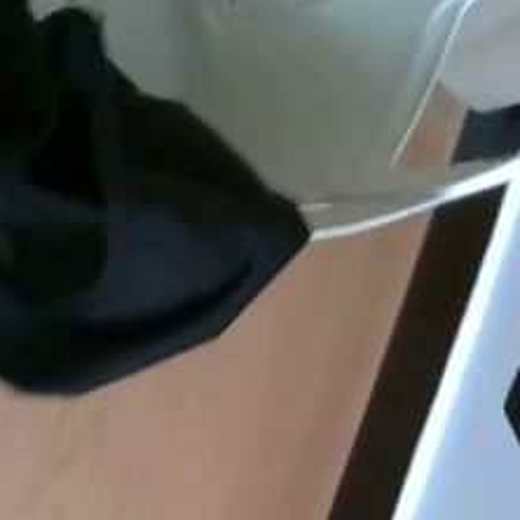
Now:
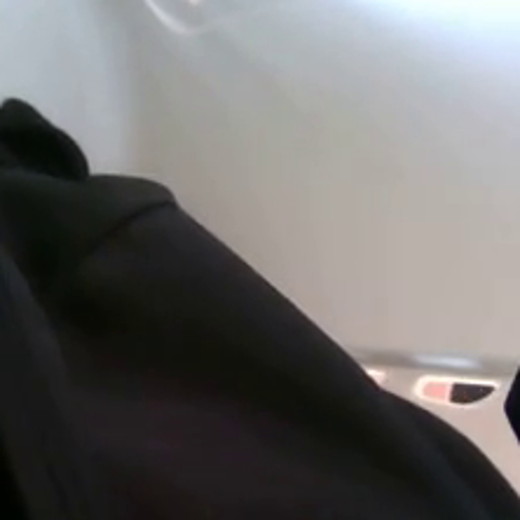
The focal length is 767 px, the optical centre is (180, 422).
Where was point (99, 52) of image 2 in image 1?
[173, 35]
